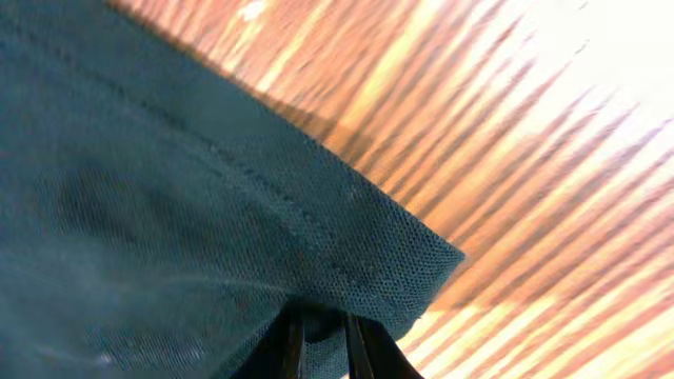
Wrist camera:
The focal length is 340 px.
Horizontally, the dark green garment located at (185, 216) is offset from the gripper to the left.
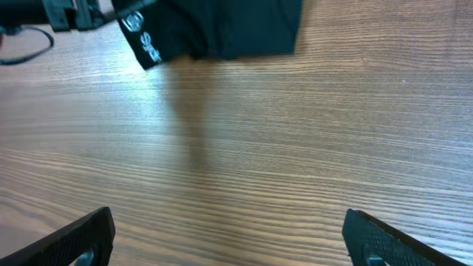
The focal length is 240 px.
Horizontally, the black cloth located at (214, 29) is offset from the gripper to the left.
